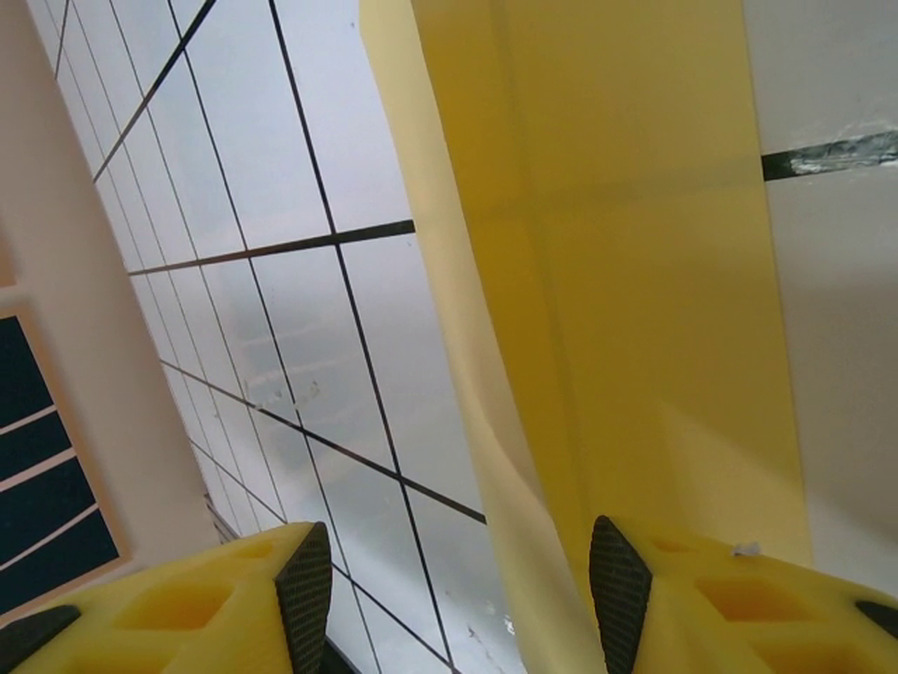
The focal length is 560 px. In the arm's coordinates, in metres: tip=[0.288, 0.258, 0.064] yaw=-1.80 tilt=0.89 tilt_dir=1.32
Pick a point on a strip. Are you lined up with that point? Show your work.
Strip: pixel (877, 148)
Spot straight below the gripper: (641, 431)
Gap right in the image ≈ 0.028 m
Gap up in the image ≈ 0.061 m
Image right, in the arm's axes = (cos(yaw), sin(yaw)) = (cos(-1.80), sin(-1.80)) = (-0.227, -0.974)
Image up, in the arm's axes = (-sin(yaw), cos(yaw)) = (0.974, -0.227)
Move = gap right × image right + gap up × image up = 0.028 × (-0.227, -0.974) + 0.061 × (0.974, -0.227) = (0.053, -0.041) m
Target = tip + move = (0.288, 0.258) + (0.053, -0.041) = (0.341, 0.217) m
Length of the move = √(0.053² + (-0.041)²) = 0.067 m
Lined up (within 0.02 m)? 0.067 ≥ 0.02, so no
